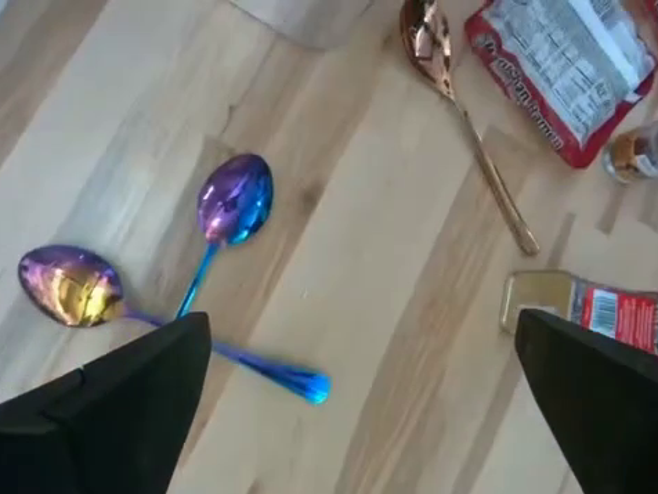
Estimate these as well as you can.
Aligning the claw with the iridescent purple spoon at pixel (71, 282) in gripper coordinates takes 15.7 cm to the left and 4.6 cm down.
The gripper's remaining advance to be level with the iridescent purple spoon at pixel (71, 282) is 13.3 cm.
